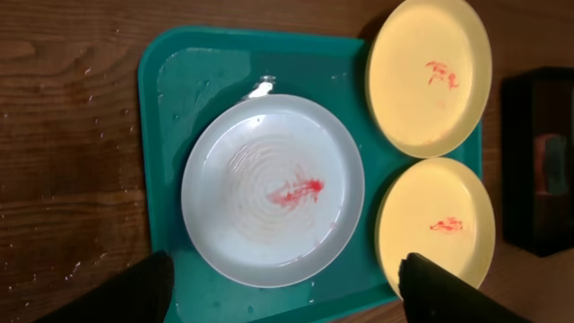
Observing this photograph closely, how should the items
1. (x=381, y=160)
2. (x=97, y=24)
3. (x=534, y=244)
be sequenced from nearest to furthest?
(x=97, y=24) < (x=381, y=160) < (x=534, y=244)

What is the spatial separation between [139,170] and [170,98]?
2.71 inches

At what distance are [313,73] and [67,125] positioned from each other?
0.23 metres

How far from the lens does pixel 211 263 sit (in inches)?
10.18

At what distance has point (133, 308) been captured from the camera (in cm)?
7.1

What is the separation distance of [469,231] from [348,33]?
1.000 ft

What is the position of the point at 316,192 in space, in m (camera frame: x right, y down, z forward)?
(0.030, 0.032, 0.311)

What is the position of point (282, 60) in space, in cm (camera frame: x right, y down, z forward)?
(-0.5, -10.3, 29.4)

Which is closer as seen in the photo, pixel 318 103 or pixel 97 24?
pixel 97 24

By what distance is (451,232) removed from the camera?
1.252ft

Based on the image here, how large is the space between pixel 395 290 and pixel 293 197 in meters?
0.17

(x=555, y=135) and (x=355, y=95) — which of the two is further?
(x=555, y=135)

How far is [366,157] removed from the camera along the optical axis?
1.107 feet

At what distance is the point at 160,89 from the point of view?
25.4 centimetres

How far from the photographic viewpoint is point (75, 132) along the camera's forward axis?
0.23 m

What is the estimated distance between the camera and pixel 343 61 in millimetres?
321

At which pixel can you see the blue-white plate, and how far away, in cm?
[273,191], 29.4 cm

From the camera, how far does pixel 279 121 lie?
0.948 feet
